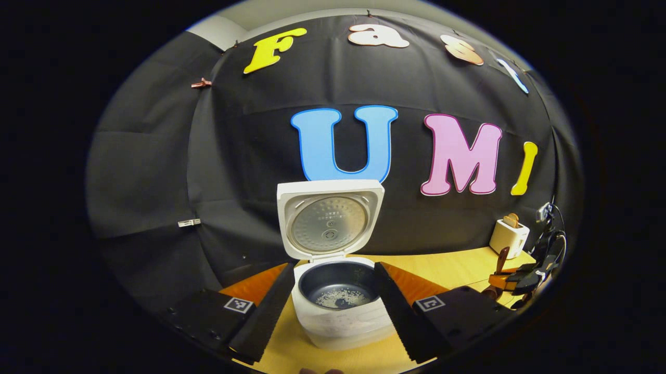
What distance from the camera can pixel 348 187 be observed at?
327 mm

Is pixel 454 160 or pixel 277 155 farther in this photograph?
pixel 277 155

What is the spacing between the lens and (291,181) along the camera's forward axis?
569mm

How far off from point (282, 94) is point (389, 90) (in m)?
0.36

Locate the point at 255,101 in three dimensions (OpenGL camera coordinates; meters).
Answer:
(-0.286, 0.383, -0.496)

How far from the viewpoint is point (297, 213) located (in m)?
0.34

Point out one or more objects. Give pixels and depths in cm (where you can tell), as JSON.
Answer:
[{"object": "toaster", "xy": [509, 237]}, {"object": "rice cooker", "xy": [341, 311], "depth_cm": 23.2}, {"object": "lid", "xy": [329, 217], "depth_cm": 37.8}, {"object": "dark inner pot", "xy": [338, 285], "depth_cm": 42.7}]

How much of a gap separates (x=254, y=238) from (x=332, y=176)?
0.49 meters

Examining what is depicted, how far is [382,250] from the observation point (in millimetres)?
614

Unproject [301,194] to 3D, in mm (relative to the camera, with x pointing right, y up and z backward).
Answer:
(-56, -7, -301)

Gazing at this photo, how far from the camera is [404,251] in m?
0.60

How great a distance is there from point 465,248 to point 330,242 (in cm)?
66.3

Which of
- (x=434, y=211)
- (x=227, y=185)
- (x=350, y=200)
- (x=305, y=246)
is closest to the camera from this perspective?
(x=350, y=200)

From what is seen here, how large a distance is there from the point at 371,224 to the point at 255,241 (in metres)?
0.55

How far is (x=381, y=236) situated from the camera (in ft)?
1.93

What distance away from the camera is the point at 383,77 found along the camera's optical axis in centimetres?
39.6

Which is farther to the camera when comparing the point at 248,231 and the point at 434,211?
the point at 248,231

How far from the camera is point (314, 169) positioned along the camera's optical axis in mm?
534
